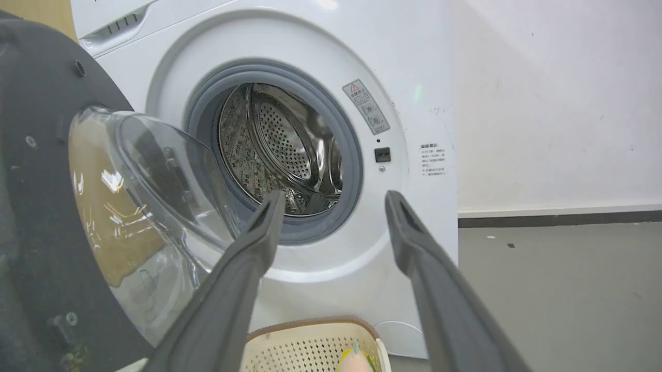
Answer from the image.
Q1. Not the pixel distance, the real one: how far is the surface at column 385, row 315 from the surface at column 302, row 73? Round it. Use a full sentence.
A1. The segment joining the surface at column 385, row 315 and the surface at column 302, row 73 has a length of 46 cm.

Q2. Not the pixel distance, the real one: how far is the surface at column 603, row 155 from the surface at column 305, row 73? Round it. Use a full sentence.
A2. The segment joining the surface at column 603, row 155 and the surface at column 305, row 73 has a length of 90 cm.

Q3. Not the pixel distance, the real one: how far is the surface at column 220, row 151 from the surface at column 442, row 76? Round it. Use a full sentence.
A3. The segment joining the surface at column 220, row 151 and the surface at column 442, row 76 has a length of 41 cm.

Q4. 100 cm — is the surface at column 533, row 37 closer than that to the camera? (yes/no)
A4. Yes

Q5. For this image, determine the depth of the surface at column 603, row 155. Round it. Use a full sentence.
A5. From the lens, the surface at column 603, row 155 is about 70 cm away.

